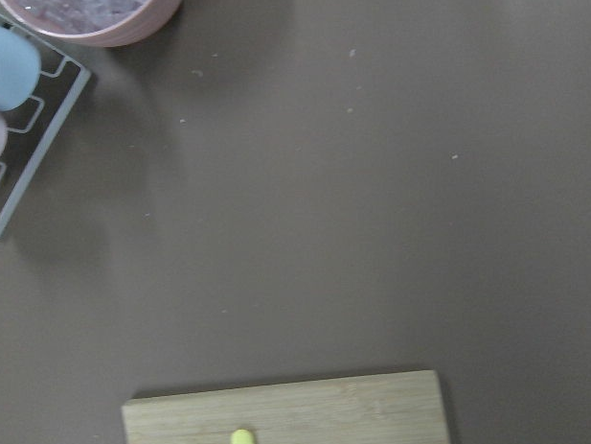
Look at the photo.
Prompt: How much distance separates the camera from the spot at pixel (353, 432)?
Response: The estimated depth of the spot at pixel (353, 432) from the camera is 0.433 m.

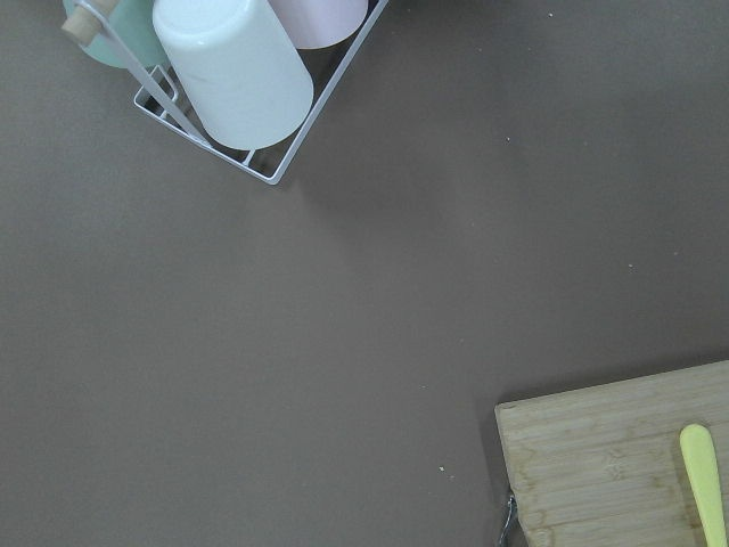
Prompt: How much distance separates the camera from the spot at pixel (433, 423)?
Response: The estimated depth of the spot at pixel (433, 423) from the camera is 0.388 m.

